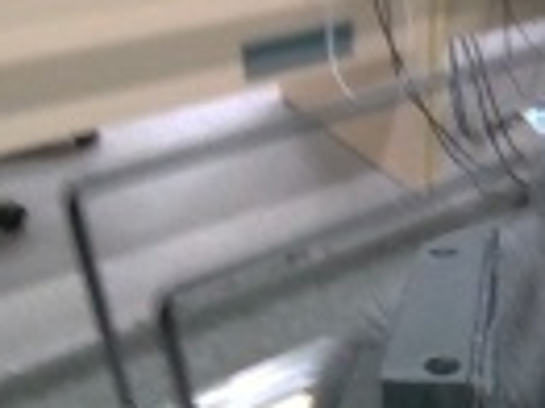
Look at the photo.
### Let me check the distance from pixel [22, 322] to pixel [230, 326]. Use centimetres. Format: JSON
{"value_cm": 34.1}

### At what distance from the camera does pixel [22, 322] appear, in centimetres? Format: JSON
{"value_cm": 165.0}

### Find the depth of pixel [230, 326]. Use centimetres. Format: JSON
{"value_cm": 159.2}

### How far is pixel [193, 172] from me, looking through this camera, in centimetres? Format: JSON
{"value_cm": 203.9}

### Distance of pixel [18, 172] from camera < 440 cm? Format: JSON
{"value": true}

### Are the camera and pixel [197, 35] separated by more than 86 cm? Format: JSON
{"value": true}

